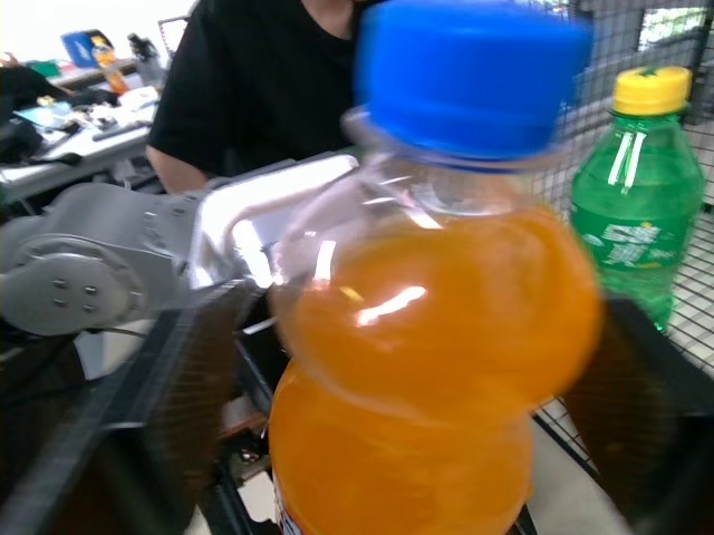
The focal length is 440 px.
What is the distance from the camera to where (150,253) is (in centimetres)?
18.9

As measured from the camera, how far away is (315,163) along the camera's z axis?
0.123 meters

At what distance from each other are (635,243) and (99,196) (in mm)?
273

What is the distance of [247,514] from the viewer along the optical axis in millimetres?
123

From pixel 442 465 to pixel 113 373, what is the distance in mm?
58

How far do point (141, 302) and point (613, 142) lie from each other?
0.252 metres

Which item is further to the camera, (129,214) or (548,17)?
(129,214)

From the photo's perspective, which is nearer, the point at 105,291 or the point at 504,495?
the point at 504,495

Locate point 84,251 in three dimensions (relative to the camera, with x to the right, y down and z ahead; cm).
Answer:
(-11.7, -0.8, 19.1)

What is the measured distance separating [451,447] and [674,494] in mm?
33

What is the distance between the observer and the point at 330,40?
2.242 feet

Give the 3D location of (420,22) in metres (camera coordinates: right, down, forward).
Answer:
(0.008, -0.029, 0.052)

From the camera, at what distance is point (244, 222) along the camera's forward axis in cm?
11.2

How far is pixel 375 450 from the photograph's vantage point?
80 mm

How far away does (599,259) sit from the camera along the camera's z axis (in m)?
0.246

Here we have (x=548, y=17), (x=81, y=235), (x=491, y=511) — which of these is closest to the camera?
(x=548, y=17)

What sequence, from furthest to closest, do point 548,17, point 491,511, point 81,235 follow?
1. point 81,235
2. point 491,511
3. point 548,17

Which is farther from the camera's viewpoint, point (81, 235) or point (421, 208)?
point (81, 235)

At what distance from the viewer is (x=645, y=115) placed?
213mm

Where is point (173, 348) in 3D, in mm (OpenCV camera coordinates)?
(-28, 13, 69)

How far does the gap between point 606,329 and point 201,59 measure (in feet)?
2.367

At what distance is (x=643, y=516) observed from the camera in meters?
0.065
